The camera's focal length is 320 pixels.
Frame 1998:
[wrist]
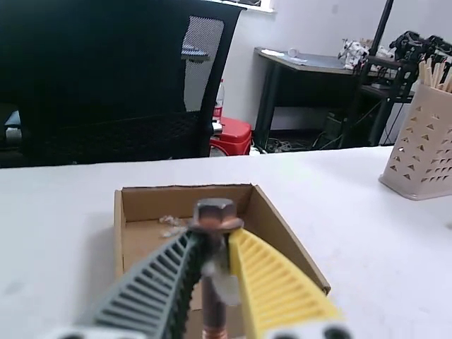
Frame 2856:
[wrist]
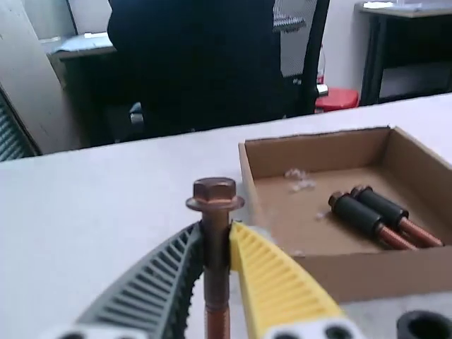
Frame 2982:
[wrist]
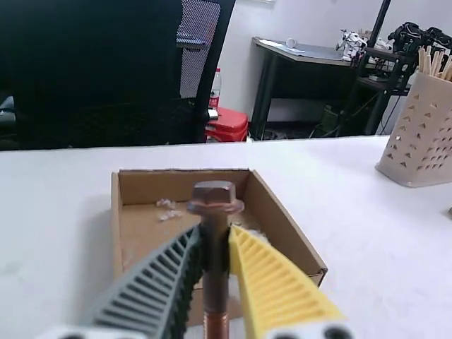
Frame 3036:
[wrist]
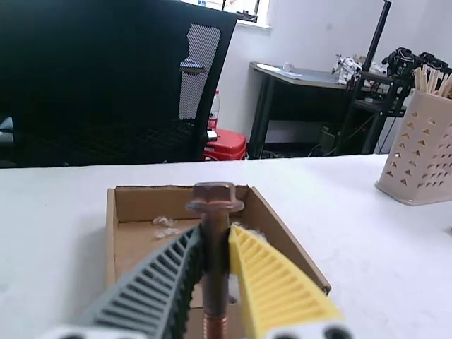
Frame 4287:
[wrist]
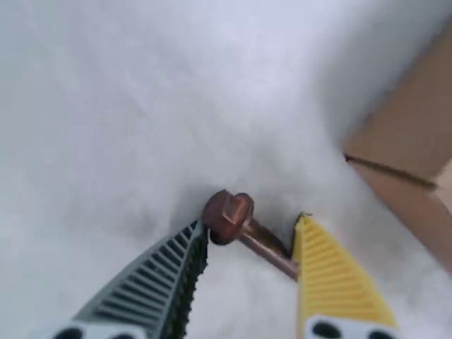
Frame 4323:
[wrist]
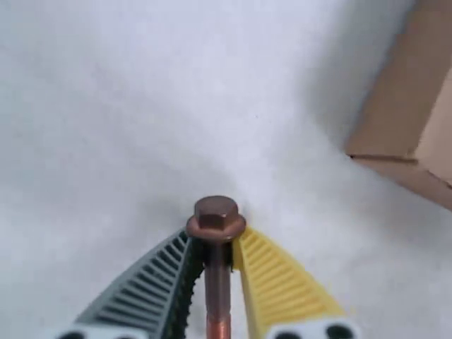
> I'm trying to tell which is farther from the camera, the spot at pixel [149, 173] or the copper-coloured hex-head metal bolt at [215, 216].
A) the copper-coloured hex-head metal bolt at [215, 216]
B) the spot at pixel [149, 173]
B
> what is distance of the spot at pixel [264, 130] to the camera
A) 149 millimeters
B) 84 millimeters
A
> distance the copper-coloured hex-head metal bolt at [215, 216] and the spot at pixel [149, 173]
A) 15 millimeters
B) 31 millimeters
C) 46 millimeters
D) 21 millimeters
C
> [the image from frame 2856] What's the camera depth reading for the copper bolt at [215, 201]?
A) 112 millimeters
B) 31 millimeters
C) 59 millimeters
A
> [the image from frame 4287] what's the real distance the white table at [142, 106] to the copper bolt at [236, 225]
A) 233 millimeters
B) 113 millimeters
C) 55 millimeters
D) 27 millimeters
C
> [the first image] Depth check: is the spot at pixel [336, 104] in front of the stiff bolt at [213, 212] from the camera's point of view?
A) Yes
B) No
B
